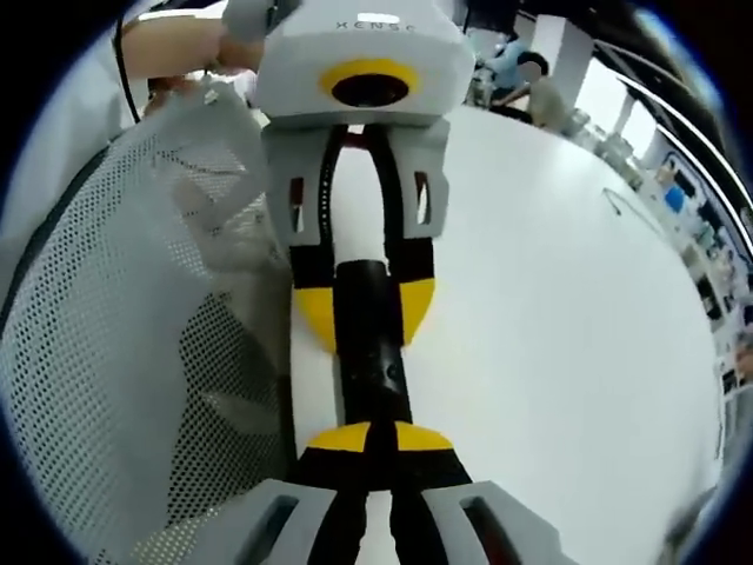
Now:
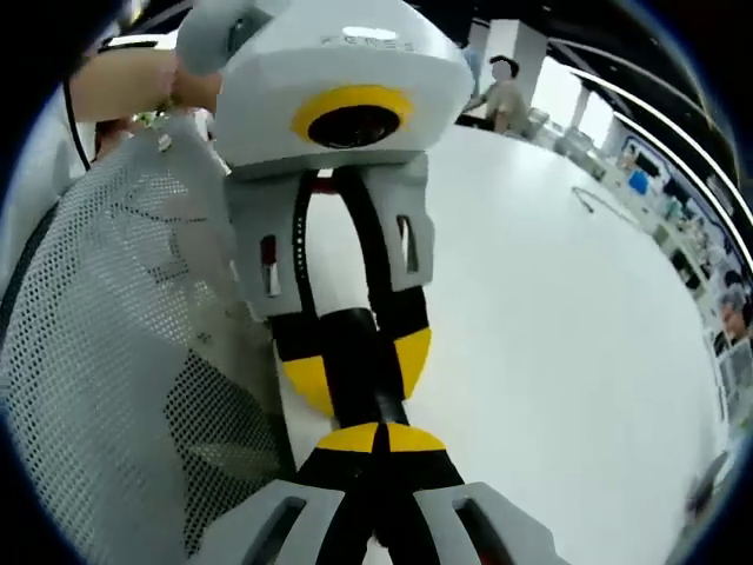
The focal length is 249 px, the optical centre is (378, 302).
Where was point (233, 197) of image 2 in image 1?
[270, 142]
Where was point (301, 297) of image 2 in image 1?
[321, 232]
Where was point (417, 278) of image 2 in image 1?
[427, 230]
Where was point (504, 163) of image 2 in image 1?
[538, 156]
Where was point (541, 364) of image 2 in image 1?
[546, 344]
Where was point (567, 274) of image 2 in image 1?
[585, 268]
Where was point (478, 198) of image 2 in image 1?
[506, 182]
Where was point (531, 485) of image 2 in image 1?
[518, 464]
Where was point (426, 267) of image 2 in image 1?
[437, 222]
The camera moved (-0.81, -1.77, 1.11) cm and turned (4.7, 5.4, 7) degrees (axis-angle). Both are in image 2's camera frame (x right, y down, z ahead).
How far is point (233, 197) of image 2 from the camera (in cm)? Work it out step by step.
Match in image 1: (270, 142)
Lens distortion: too large to triangulate
Depth ≈ 8.2 cm
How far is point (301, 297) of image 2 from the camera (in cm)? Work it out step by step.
Match in image 1: (321, 232)
Lens distortion: small
Without the rotation = (321, 232) rotated by (-4.7, -5.4, -7) degrees = (290, 261)
Parallax in y = 261 − 297 = -36 px
Pixels from centre = 261 − 302 = -41 px
Depth = (focal length × move down − pixels from centre × move ahead) ÷ parallax = (249 × (-1.77) − (-41) × 1.11) ÷ (-36) = (-440.73 − (-45.51)) ÷ (-36) = -395.22 ÷ (-36) = 11.0 cm
